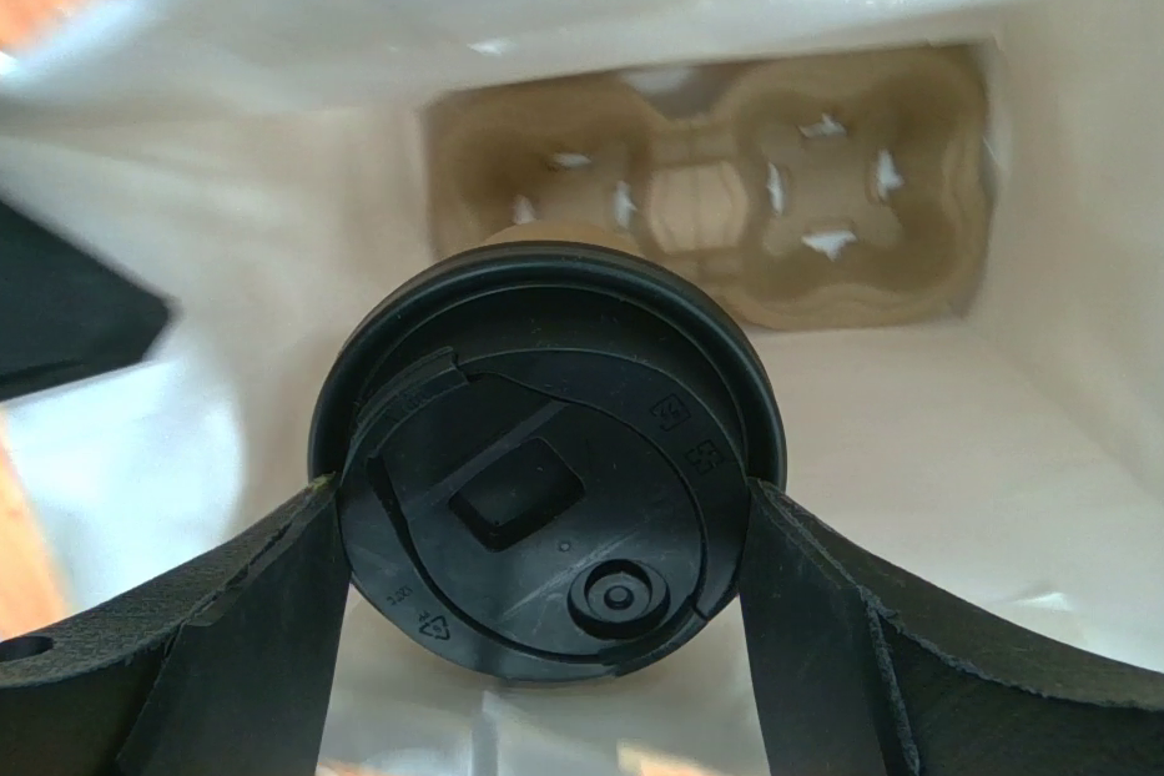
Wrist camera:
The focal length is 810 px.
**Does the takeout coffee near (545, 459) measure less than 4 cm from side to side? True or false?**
False

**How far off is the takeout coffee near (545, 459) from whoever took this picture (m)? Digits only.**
0.134

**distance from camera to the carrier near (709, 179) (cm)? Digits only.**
32.4

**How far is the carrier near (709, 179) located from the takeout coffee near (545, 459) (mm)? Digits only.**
223

